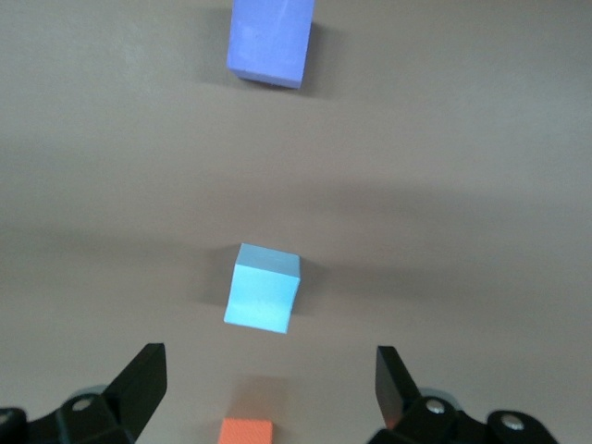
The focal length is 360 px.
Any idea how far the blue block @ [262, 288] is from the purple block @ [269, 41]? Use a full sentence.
The 3D distance between the blue block @ [262, 288] and the purple block @ [269, 41] comes to 20.9 centimetres.

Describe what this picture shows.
Three coloured blocks, one blue-violet, one light blue and one orange, sit on a plain greyish surface, with two black gripper fingers at the lower corners.

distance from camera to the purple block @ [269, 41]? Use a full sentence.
From the lens, the purple block @ [269, 41] is about 27.5 centimetres away.

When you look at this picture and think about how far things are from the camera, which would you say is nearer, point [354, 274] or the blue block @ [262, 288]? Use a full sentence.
In this photo, of point [354, 274] and the blue block @ [262, 288], the one closer to the camera is the blue block @ [262, 288].

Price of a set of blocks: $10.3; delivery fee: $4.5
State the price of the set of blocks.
The set of blocks costs $10.3.

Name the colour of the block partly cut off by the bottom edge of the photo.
Orange

